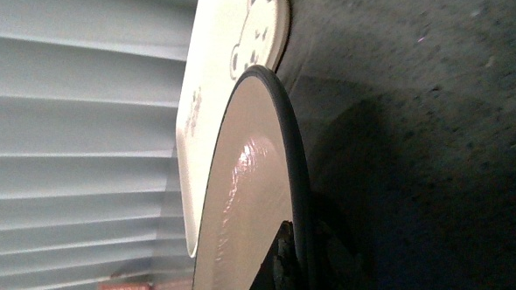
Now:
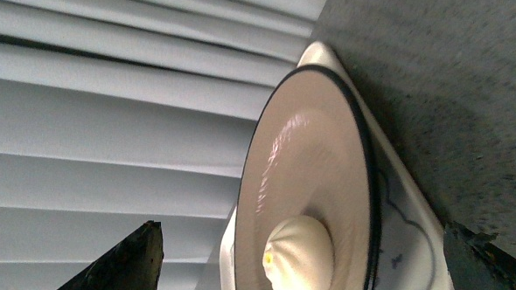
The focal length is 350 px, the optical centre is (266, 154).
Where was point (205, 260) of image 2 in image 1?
[169, 154]
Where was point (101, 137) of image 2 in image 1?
[48, 15]
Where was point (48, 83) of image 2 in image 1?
out of view
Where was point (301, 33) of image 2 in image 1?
out of view
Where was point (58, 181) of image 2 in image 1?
[16, 66]
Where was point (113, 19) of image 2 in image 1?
out of view
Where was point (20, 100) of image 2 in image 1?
out of view
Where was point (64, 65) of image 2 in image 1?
out of view
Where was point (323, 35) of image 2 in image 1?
out of view
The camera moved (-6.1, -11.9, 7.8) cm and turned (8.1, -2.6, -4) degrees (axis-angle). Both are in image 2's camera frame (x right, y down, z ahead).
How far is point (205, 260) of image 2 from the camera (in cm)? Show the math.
In image 1: (169, 154)
Lens distortion: small
Without the rotation = (169, 154) rotated by (-8.1, 2.6, 4) degrees = (184, 197)
Parallax in y = 197 - 260 = -63 px
Pixels from centre = 197 - 154 = 43 px
Depth = (focal length * move down - pixels from centre * move ahead) / parallax = (350 * (-11.9) - 43 * 7.8) / (-63) = (-4165 - 335.4) / (-63) = -4500.4 / (-63) = 71.4 cm
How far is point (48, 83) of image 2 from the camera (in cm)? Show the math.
In image 1: out of view, so can't triangulate
Depth: about 35.9 cm
